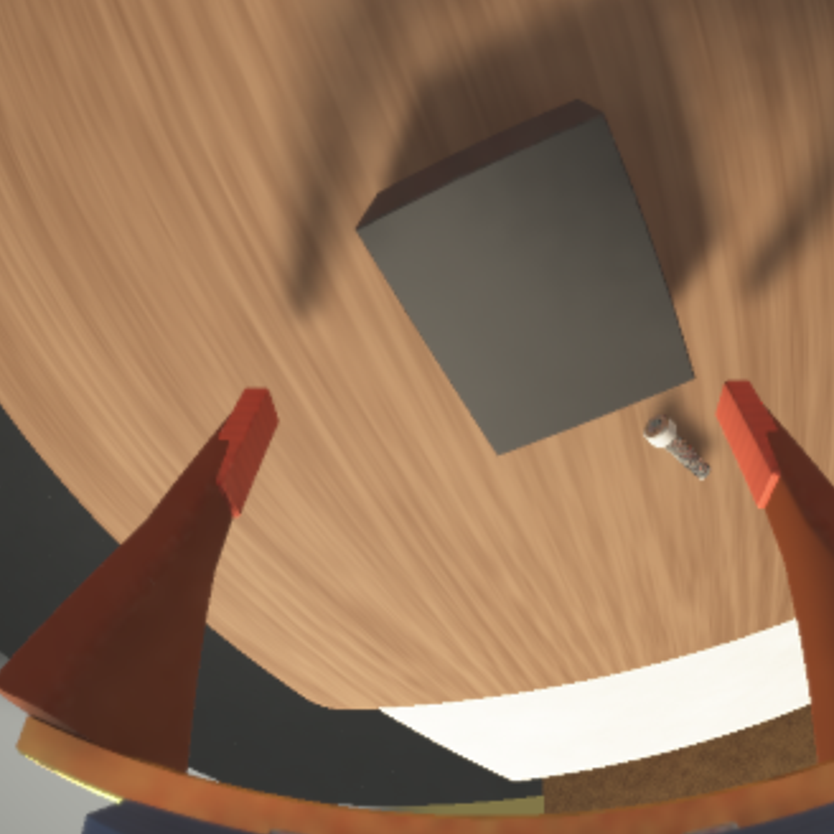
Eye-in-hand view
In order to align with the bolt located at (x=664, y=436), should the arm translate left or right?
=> Right.
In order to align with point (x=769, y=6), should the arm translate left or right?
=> Right.
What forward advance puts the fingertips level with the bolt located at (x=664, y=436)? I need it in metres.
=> 0.011 metres.
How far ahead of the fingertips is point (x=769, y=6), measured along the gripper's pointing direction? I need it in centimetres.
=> 2.2 centimetres.
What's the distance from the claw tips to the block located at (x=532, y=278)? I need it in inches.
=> 1.2 inches.
